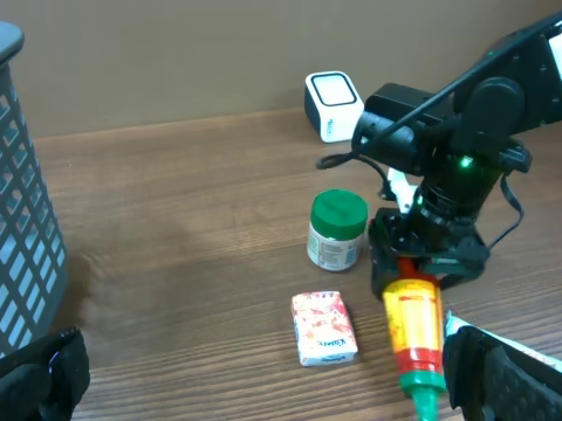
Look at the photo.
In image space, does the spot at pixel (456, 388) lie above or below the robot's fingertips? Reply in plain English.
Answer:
In the photo, the spot at pixel (456, 388) is below the robot's fingertips.
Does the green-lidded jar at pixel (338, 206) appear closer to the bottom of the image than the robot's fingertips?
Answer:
No.
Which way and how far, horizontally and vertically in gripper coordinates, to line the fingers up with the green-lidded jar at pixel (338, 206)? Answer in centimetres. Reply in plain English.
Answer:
To center the green-lidded jar at pixel (338, 206) on the tool axis, the gripper moves 7.8 cm right and 11.9 cm down.
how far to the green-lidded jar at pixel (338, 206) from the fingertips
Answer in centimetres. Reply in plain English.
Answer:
The green-lidded jar at pixel (338, 206) is located 36.4 cm from the end effector's fingertips.
